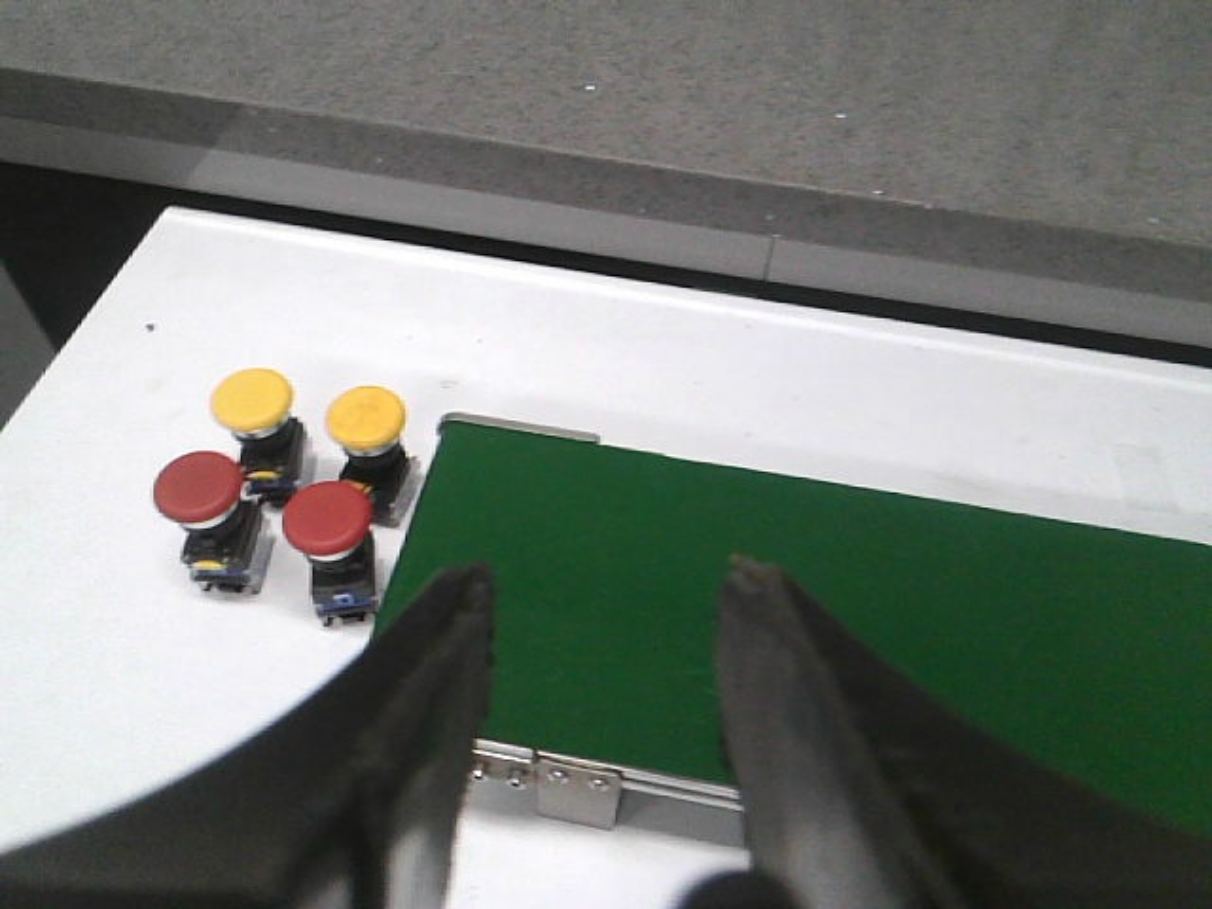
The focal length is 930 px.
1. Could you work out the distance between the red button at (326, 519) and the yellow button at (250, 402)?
8.0 cm
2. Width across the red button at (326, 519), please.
3.7 cm
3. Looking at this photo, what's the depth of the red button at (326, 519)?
40.6 cm
